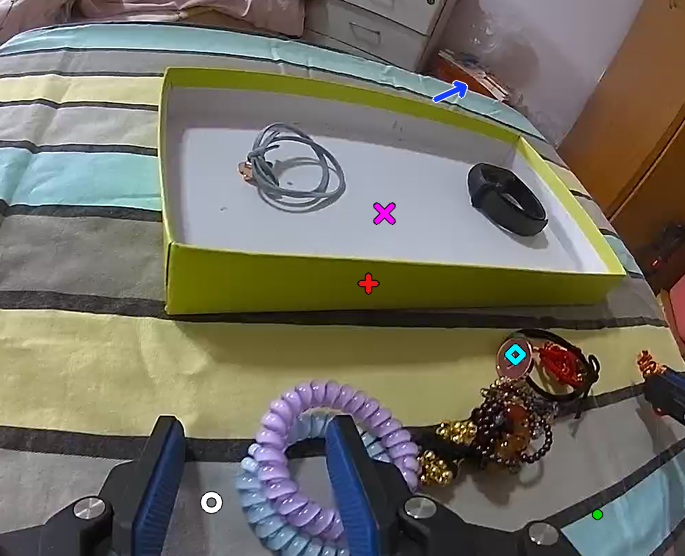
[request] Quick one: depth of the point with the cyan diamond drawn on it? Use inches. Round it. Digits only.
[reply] 7
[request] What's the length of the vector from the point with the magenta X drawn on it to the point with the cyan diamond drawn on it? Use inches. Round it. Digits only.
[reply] 4
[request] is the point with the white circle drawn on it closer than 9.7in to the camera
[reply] yes
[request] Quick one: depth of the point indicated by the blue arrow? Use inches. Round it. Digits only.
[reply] 54
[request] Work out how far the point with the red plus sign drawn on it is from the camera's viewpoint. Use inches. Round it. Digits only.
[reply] 6
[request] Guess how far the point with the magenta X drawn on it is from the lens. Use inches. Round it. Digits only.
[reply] 9
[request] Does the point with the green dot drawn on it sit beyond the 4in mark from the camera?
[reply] yes
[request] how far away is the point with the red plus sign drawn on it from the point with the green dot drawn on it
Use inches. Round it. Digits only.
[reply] 6
